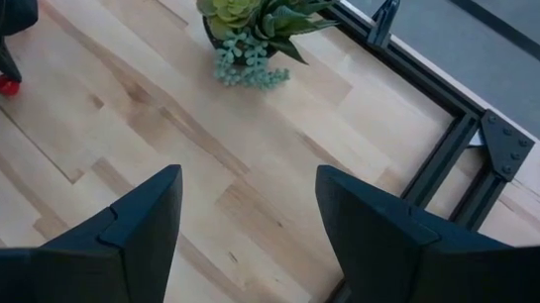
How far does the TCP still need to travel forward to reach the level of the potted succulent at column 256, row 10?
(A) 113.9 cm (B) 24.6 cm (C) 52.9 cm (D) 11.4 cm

B

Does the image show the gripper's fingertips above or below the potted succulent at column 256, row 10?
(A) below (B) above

A

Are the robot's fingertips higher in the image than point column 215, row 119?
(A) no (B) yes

A

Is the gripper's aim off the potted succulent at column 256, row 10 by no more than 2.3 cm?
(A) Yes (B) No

B

